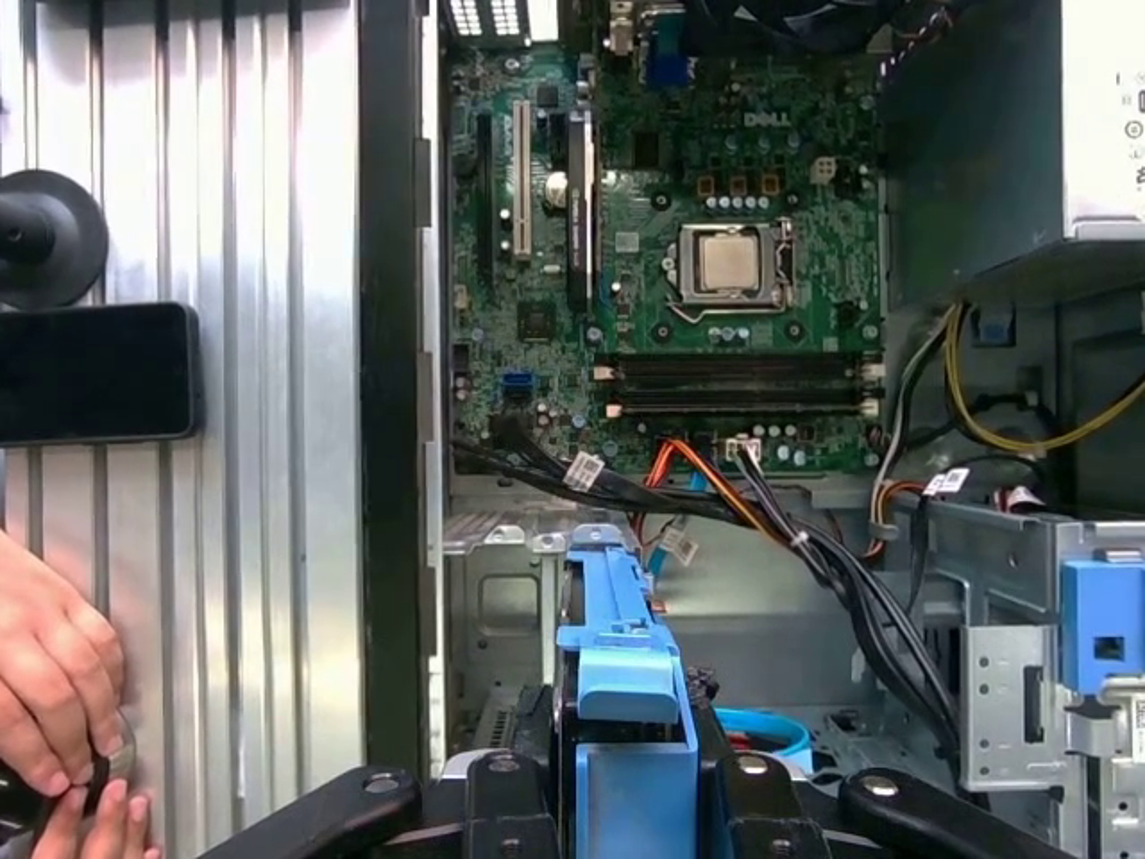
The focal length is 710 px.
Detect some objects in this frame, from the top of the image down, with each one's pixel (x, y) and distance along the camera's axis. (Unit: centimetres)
black round stand: [54, 238], 40.9 cm
green computer motherboard: [637, 262], 40.1 cm
silver CPU processor: [741, 267], 39.7 cm
black smartphone: [113, 373], 40.6 cm

